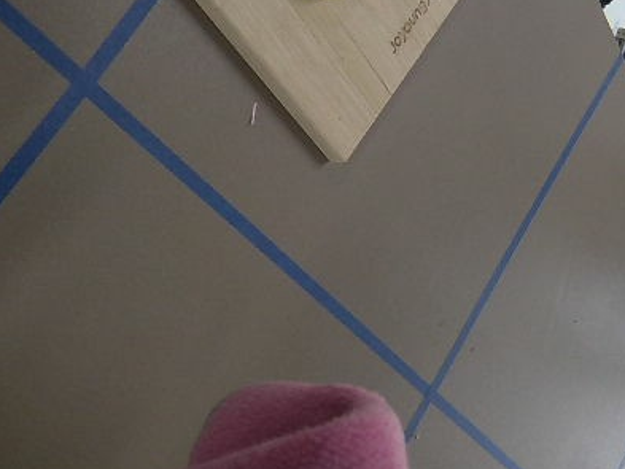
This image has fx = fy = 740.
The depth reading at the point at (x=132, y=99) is 42.3 centimetres.
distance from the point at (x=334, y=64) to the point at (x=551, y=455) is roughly 51.3 centimetres
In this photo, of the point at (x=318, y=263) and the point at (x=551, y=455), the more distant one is the point at (x=551, y=455).
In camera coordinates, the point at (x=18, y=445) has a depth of 41.1 centimetres.
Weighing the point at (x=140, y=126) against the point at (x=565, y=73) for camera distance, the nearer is the point at (x=140, y=126).
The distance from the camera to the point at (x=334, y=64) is 49.3 centimetres.
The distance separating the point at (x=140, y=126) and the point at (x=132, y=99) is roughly 1.6 centimetres.
